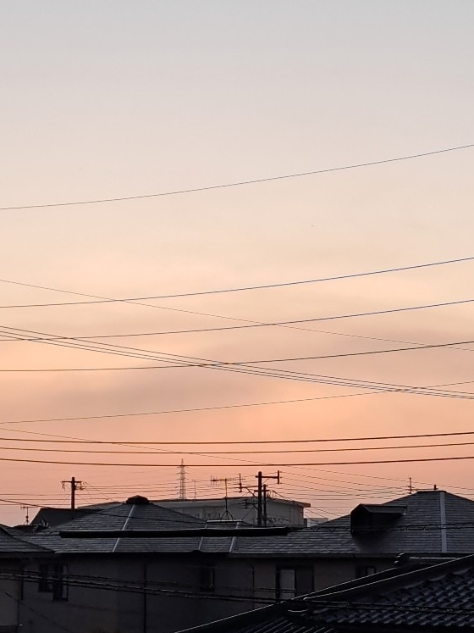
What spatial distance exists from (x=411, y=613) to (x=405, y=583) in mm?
2053

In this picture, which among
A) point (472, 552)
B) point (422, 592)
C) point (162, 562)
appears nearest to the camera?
point (422, 592)

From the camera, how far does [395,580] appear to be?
1547 cm

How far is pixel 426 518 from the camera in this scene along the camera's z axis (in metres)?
46.4

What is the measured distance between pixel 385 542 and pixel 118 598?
45.8 ft

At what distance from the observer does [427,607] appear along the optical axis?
13.6 m

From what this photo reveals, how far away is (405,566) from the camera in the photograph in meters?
18.5

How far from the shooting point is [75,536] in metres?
50.3

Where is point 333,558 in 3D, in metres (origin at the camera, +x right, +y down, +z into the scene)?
(4.47, 11.13, 45.42)

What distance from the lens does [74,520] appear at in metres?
58.7

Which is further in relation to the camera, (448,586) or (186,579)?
(186,579)

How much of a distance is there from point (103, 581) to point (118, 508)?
29.7 ft

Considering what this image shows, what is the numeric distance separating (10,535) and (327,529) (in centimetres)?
2009

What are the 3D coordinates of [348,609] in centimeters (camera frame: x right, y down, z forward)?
(161, 423, 1421)

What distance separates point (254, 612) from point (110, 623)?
34387 millimetres

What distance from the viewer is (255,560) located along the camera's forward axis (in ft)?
160

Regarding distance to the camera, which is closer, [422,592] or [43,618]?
[422,592]

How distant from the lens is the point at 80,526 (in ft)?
180

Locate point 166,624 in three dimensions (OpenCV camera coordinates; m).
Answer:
(-3.60, 15.64, 50.25)

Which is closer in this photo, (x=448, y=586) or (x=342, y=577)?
(x=448, y=586)

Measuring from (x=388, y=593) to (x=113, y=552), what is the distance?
36404 millimetres

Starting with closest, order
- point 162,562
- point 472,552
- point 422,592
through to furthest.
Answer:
point 422,592, point 472,552, point 162,562

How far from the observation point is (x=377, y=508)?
154ft
